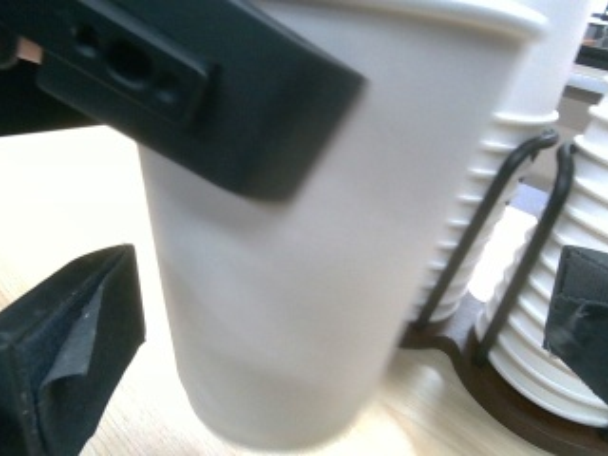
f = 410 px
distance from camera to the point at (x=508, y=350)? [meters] About 0.208 m from the camera.
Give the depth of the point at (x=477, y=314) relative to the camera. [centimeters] Somewhere near 24.9 cm.
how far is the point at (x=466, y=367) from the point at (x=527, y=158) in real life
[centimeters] That's roughly 11.5 cm.
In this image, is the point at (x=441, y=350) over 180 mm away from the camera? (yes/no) Yes.
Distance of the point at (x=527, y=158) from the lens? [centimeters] About 18.8 cm.
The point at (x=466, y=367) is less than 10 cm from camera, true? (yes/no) No.
